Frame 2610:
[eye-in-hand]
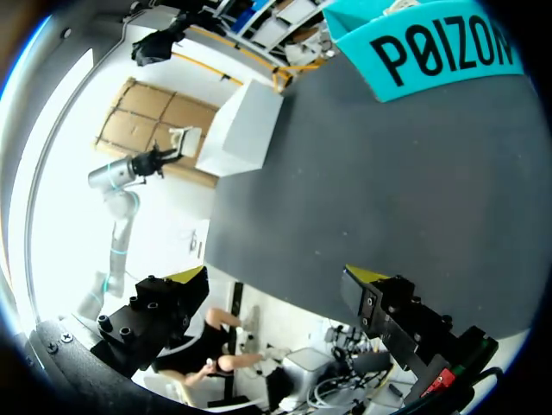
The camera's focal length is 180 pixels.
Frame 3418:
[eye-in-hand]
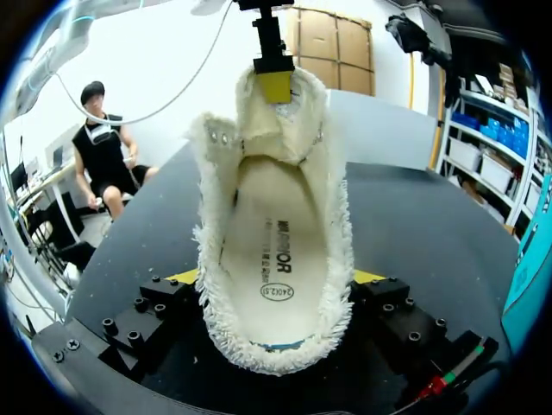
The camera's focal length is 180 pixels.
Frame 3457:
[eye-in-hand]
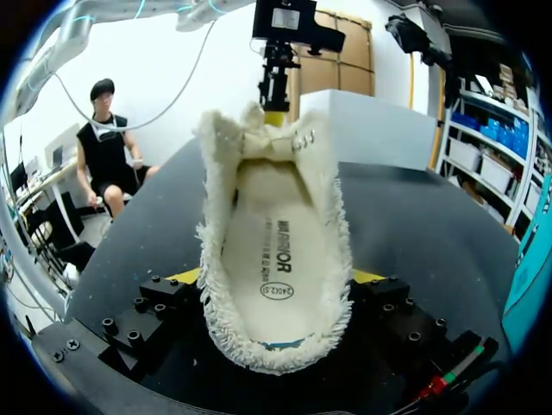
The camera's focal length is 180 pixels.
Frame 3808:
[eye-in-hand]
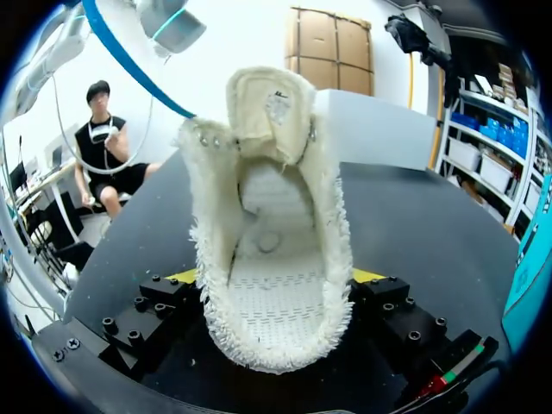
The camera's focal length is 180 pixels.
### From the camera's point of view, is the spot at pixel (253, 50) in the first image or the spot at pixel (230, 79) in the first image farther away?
the spot at pixel (253, 50) in the first image

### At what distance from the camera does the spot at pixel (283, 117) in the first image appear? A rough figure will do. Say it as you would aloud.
twenty-one inches

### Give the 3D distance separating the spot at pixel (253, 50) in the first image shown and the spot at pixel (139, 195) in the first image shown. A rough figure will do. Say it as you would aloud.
eighty-four inches

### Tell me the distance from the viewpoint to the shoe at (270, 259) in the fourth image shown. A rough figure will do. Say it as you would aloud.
five inches

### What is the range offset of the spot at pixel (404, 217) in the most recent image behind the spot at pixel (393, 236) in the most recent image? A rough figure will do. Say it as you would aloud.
one inch

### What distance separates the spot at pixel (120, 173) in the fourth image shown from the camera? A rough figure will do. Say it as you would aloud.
thirty-seven inches

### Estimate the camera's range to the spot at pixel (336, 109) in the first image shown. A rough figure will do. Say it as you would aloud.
fourteen inches

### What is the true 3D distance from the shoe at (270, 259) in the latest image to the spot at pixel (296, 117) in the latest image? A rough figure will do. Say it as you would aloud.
four inches

